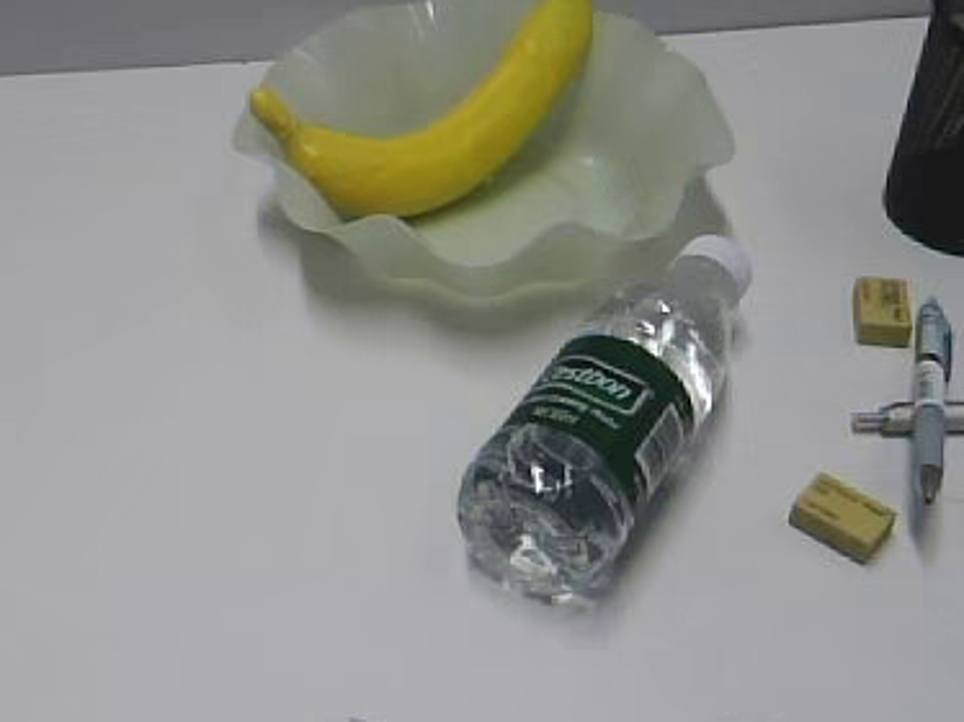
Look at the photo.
What gripper opening do I need for the bottle near column 552, row 493?
Roughly 0.057 metres.
I'd like the distance from the camera to the blue-capped pen near column 931, row 372.
Roughly 0.500 metres.
